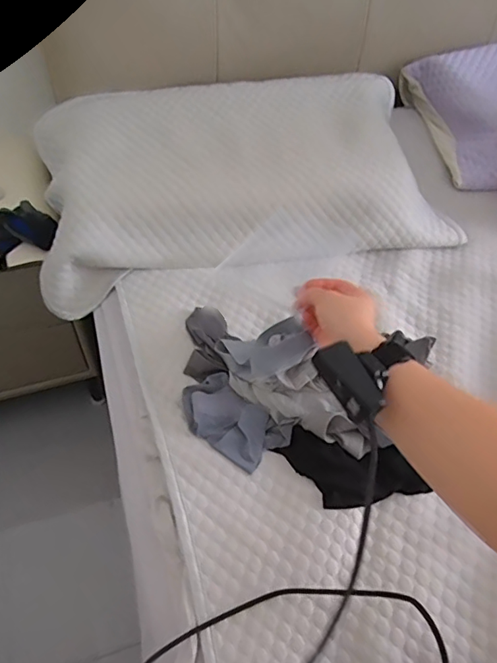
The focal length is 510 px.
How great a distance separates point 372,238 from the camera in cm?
81.3

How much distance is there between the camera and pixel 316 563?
51.2 cm

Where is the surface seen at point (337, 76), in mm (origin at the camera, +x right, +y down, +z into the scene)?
(175, -504, 996)

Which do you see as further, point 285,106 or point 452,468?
point 285,106

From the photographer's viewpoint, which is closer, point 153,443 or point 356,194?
point 153,443

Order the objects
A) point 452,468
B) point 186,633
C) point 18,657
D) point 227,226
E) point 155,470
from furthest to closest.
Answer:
1. point 18,657
2. point 227,226
3. point 155,470
4. point 186,633
5. point 452,468

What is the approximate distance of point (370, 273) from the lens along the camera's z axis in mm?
802

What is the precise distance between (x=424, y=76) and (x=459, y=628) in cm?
104.0

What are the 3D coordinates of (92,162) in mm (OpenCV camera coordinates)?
(-241, -262, 782)

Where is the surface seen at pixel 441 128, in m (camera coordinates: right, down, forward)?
(0.404, -0.426, 1.059)

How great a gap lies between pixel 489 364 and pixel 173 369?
16.65 inches

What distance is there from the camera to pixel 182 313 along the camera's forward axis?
2.363 feet

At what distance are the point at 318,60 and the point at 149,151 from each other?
0.43m

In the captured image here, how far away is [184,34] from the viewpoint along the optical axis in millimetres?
931

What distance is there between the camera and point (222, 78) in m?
0.98

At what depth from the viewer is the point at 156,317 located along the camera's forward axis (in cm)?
71.2

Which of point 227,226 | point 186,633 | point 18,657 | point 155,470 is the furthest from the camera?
point 18,657

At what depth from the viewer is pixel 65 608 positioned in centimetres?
109.5

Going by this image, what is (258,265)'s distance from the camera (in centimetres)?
80.5

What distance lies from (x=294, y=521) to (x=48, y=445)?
0.80 metres

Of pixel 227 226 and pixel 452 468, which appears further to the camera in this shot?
pixel 227 226

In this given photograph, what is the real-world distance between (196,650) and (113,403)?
30.5cm

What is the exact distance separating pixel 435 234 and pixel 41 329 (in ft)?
2.41
